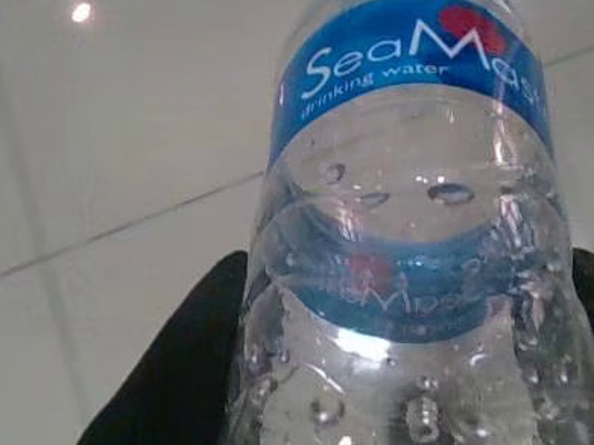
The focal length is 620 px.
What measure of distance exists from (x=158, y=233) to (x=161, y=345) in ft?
2.249

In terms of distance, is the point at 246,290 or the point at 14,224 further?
the point at 14,224

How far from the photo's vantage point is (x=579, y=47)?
67.9 centimetres

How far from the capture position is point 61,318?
2.472ft

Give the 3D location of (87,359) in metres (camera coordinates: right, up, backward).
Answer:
(-0.244, -0.161, -0.736)

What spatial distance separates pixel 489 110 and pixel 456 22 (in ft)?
0.061

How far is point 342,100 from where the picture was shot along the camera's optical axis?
101 mm

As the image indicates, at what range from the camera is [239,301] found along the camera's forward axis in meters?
0.089

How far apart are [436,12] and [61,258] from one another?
73.6 cm

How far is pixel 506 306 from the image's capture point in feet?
0.265

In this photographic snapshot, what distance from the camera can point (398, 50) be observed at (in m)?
0.102

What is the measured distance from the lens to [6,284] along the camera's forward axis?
30.68 inches

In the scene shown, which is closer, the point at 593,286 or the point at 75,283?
the point at 593,286

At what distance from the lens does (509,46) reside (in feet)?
0.356

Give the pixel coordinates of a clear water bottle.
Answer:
(406,334)

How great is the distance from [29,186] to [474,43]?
785 mm

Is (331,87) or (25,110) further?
(25,110)

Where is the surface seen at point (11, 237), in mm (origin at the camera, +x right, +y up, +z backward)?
(-353, -20, -790)
